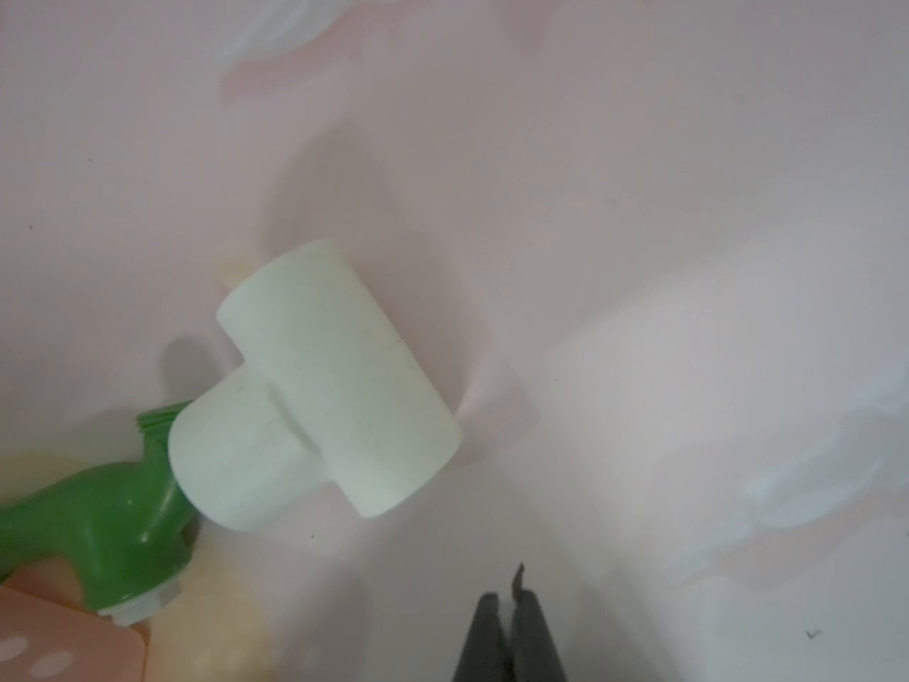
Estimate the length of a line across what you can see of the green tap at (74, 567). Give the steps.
Actual size ≈ 3.8 cm
Edge pixels: (38, 491), (95, 610)
Size in the image = √((95 − 38)² + (610 − 491)²) = 132 px
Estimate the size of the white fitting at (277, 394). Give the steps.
Actual size ≈ 5.8 cm
Edge pixels: (219, 309), (361, 515)
Size in the image = √((361 − 219)² + (515 − 309)²) = 250 px
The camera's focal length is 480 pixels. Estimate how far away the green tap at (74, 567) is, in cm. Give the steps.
Depth = focal length × actual size / size in the image = 480 × 3.8 / 132 = 13.8 cm
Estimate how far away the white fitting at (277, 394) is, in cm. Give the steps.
Depth = focal length × actual size / size in the image = 480 × 5.8 / 250 = 11.1 cm
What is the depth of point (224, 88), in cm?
14.2
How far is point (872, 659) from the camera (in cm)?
15.0
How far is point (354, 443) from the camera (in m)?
0.114
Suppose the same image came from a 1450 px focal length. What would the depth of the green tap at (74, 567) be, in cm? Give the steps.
Depth = focal length × actual size / size in the image = 1450 × 3.8 / 132 = 41.7 cm
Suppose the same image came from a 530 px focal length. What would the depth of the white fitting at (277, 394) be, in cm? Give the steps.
Depth = focal length × actual size / size in the image = 530 × 5.8 / 250 = 12.3 cm
